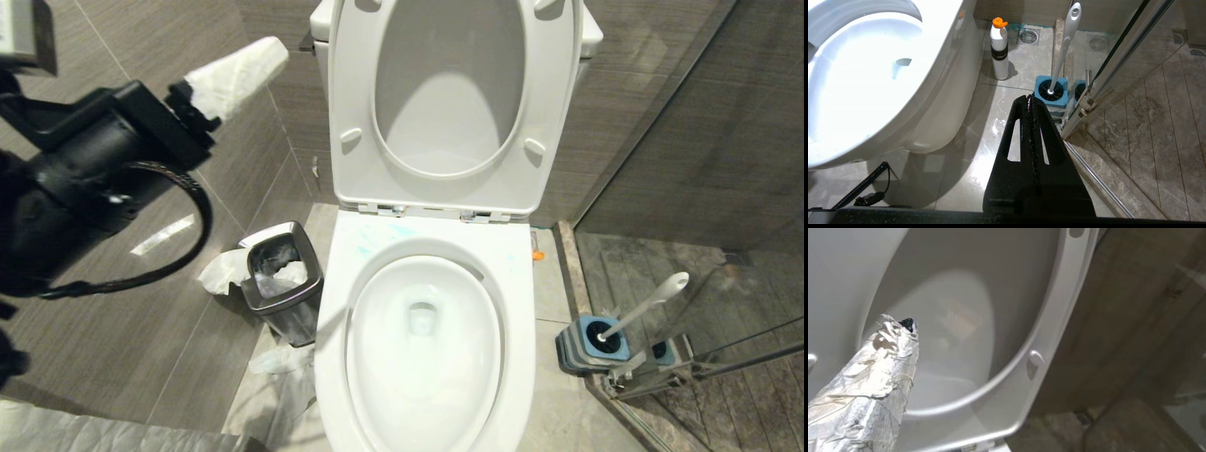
In the depth comparison of the point at (1095, 376) and the point at (972, 335), the closer one is the point at (972, 335).
Comparing the point at (937, 305) with the point at (965, 419), the nearer to the camera is the point at (937, 305).
In camera coordinates, the point at (937, 293) has a depth of 413 mm.
From the viewpoint of this photo, the point at (1144, 270) is 1002 mm away.
From where the picture was taken, the point at (1105, 336) is about 1118 mm away.
As the crow flies, the point at (1144, 270) to the point at (1095, 376) is 393 mm.
